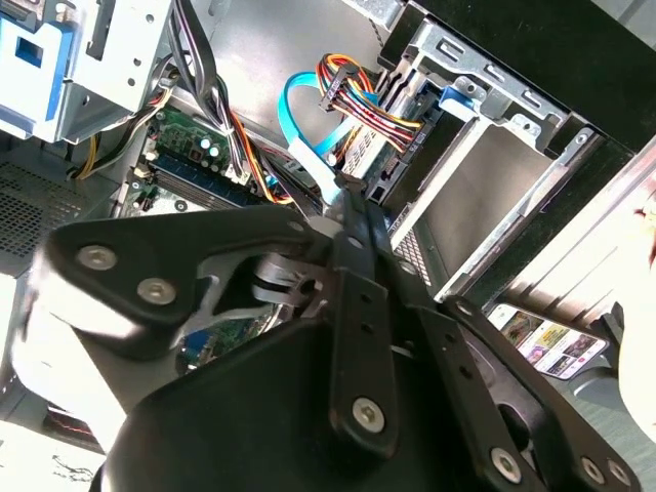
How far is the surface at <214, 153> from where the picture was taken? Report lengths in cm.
34.8 cm or so.
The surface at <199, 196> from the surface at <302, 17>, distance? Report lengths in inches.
Looks like 6.7 in.
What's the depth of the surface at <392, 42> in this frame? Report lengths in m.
Around 0.172 m.
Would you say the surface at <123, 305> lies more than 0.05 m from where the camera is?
yes
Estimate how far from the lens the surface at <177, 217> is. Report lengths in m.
It's about 0.093 m away.
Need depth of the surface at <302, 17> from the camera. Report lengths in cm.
The surface at <302, 17> sits about 31.7 cm away.
